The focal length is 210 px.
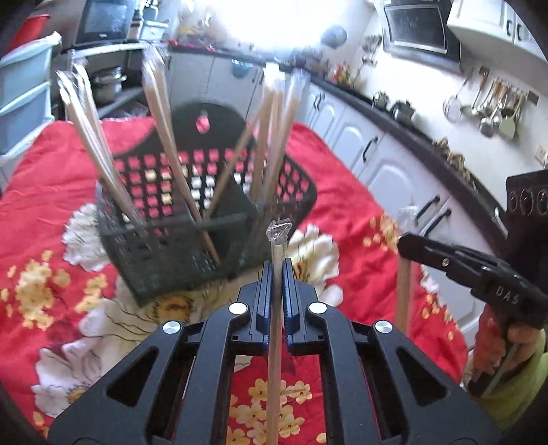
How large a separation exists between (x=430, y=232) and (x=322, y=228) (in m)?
0.40

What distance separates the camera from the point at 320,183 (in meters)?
0.42

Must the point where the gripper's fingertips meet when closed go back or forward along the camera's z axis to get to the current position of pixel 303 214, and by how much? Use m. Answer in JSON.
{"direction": "forward", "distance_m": 0.070}

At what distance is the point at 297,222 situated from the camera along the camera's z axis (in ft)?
0.68

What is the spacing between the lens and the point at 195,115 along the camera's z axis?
0.486ft

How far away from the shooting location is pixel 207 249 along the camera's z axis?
0.17 m

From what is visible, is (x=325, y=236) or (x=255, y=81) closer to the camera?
(x=325, y=236)

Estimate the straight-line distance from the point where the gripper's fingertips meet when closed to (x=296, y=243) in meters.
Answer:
0.15

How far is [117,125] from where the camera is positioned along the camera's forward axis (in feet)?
1.18

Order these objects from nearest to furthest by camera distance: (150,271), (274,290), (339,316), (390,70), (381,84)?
(339,316), (274,290), (150,271), (390,70), (381,84)

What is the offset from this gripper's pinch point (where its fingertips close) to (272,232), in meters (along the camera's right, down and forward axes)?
(0.000, -0.026, 0.002)

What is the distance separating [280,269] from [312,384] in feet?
0.47

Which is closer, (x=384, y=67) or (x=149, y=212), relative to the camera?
(x=149, y=212)

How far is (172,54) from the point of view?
1.20 metres

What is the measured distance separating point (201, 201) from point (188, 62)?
1.78m

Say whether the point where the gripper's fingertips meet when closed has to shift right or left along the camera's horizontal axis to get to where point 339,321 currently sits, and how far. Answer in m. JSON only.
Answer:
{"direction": "right", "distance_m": 0.025}

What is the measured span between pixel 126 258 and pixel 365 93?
2134 millimetres

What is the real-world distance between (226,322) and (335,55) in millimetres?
2555

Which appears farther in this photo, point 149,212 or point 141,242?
point 149,212

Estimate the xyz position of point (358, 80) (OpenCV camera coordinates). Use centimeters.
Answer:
(83.6, -135.9, 164.5)

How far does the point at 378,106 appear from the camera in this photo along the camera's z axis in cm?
116.5

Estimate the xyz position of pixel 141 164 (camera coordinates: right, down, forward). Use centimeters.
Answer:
(-11.0, -4.5, 14.7)

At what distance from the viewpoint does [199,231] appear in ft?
0.46

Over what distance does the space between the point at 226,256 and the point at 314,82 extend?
1.69 m

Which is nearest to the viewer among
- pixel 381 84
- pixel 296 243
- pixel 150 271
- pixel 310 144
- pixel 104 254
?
pixel 150 271

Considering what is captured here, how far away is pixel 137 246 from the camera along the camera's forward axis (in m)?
0.12

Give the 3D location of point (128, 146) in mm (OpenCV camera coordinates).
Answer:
(-275, -137, 315)
